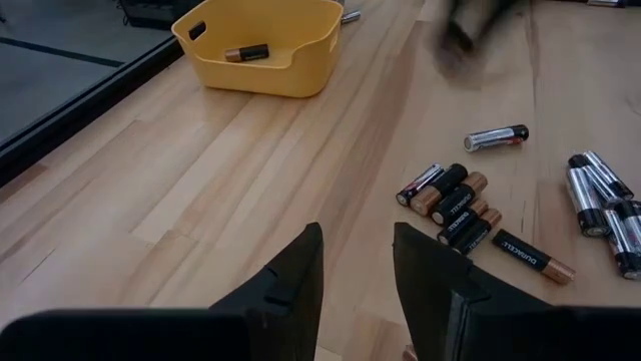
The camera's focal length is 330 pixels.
Query: need distance the yellow tray at (x=301, y=70) to the battery at (x=245, y=52)
(Unit: meters) Leave out the unit.
Result: 0.112
Query: Depth reading at the surface at (x=271, y=189) (meters)? Leave out the unit.
Result: 0.242
Query: Say the depth of the yellow tray at (x=301, y=70). (Unit: meters) Leave out the unit.
Result: 0.288
Query: How far back from the lens is the battery at (x=245, y=52) (meters)? Leave out the unit.
Result: 0.363
Query: Next, the distance between the surface at (x=49, y=269) and the surface at (x=283, y=268). (Unit: meters) Leave out the unit.
Result: 0.214
Query: Looking at this photo, is the surface at (x=406, y=25) farther from the camera than the surface at (x=490, y=245)? Return a boolean.
Result: True
Query: What is the distance between the camera and the surface at (x=283, y=268) (meters)? Leave out the unit.
Result: 0.074
Query: Is the gap between the camera and the surface at (x=249, y=115) smaller than 0.2 m? Return a boolean.
Result: False
